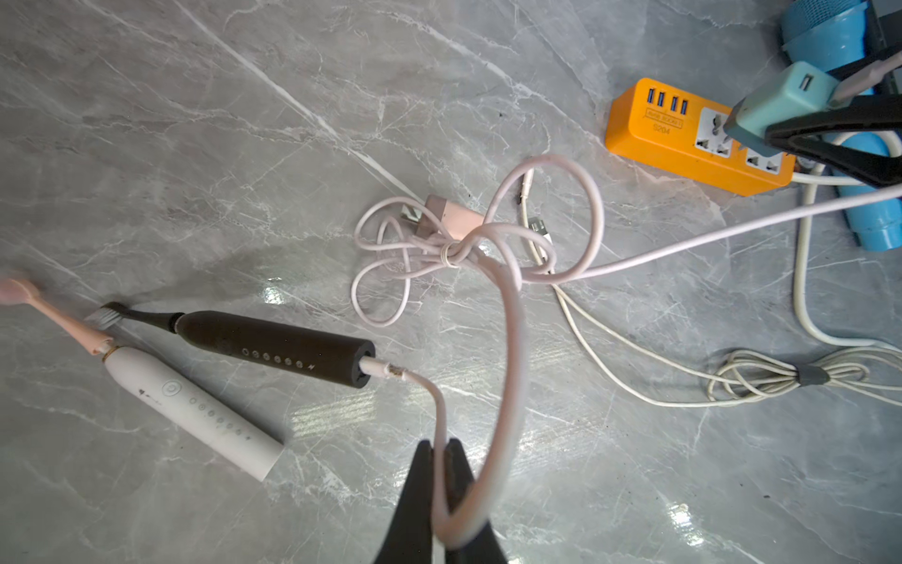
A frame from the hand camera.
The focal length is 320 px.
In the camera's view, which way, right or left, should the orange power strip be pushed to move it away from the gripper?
right
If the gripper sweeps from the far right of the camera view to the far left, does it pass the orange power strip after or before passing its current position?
before
